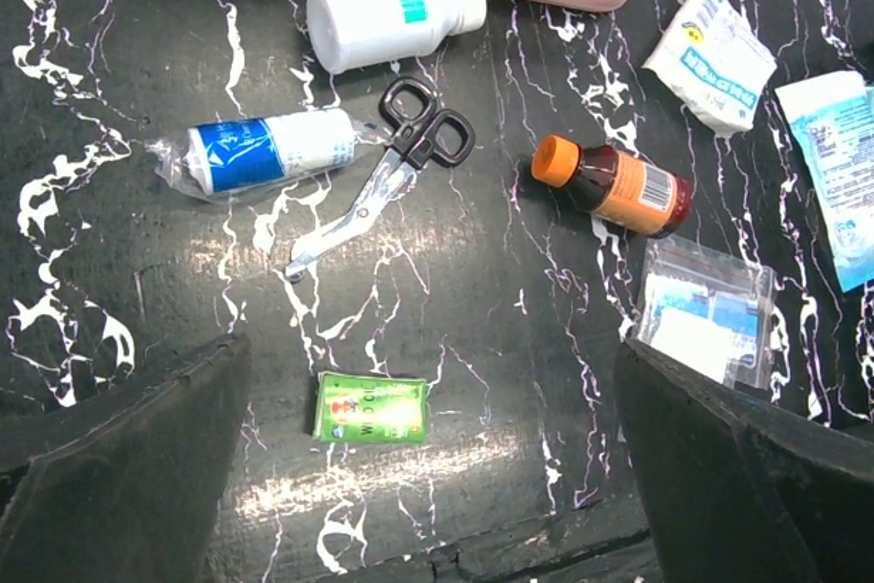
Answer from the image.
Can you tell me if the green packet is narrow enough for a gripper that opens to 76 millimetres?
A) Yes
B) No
A)
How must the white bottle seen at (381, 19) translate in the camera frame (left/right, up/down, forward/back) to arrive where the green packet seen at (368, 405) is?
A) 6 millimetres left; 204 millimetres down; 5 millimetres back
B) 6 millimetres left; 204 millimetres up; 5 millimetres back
A)
